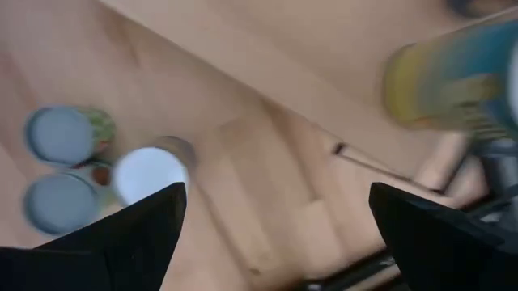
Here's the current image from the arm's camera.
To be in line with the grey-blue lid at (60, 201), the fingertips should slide 195 millimeters left.
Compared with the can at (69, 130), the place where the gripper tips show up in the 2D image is lower.
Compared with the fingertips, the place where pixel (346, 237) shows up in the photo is lower.
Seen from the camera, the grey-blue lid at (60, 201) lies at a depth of 243 millimeters.
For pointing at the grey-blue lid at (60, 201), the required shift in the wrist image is down.
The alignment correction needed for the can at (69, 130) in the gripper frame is 200 millimeters left and 21 millimeters down.
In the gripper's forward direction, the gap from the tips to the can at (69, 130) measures 155 millimeters.
